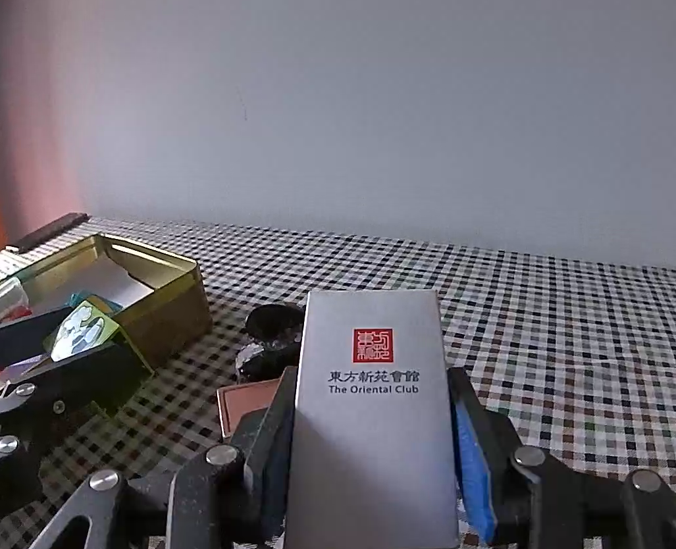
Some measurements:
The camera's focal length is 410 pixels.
<question>Quick sanity check: the white box at pixel (374, 426) more than 1.7 inches out from the camera? (yes/no)</question>
<answer>yes</answer>
<question>How much farther from the camera is the spot at pixel (284, 84) than the spot at pixel (638, 103) (inches)?</question>
<answer>Approximately 5.5 inches.</answer>
<question>distance from camera to the spot at pixel (142, 408) (inches)?</question>
<answer>The depth is 8.8 inches.</answer>
<question>how far past the spot at pixel (235, 499) is the spot at pixel (494, 72), depth-wise
Use inches.</question>
<answer>The spot at pixel (494, 72) sits 10.5 inches further back.</answer>
<question>Depth-wise, the spot at pixel (565, 209) or the spot at pixel (195, 234): which comes first?</question>
<answer>The spot at pixel (565, 209) is closest.</answer>
<question>Could you tell me how far apart the spot at pixel (494, 72) and the spot at pixel (565, 209) really are (inches)?</question>
<answer>About 6.1 inches apart.</answer>
